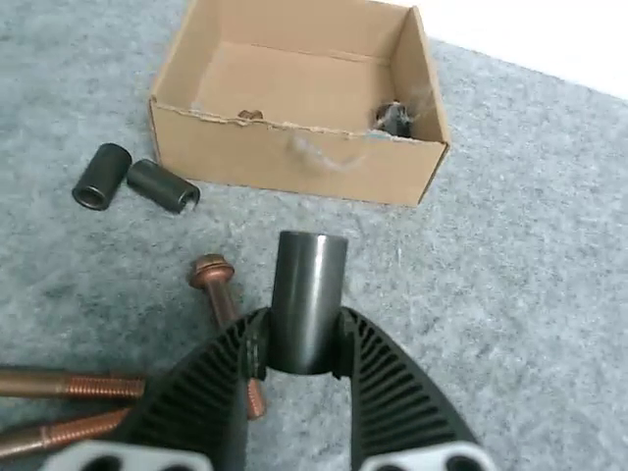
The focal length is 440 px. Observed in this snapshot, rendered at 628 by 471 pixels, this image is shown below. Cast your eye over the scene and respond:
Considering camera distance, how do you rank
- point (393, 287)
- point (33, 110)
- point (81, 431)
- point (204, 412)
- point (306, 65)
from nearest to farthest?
point (204, 412), point (81, 431), point (393, 287), point (33, 110), point (306, 65)

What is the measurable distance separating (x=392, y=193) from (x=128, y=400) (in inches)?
6.62

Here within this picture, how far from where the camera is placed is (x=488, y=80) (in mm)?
374

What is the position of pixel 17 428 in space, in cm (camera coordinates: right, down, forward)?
(-11.4, 7.1, 16.3)

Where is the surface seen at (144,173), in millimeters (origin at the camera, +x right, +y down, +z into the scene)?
(-93, -32, 228)

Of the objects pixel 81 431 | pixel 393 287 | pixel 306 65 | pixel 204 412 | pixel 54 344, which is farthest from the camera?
pixel 306 65

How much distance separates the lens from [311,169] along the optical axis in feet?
0.793

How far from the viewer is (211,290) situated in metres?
0.200

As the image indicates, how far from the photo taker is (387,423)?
8.5cm

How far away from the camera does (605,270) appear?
261mm

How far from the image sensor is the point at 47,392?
168 millimetres

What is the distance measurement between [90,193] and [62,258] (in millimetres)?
36

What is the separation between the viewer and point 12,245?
0.207m

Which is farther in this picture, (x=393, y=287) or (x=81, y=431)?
(x=393, y=287)

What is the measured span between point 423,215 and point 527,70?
22.5cm

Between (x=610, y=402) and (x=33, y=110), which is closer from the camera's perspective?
(x=610, y=402)

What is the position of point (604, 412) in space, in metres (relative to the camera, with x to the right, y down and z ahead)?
(0.129, 0.082, 0.204)

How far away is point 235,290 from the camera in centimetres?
21.1

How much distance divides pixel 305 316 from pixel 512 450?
12.9 cm

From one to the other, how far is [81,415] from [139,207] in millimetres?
105

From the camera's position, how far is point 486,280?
24.1 cm

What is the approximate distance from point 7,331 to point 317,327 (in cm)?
14.6
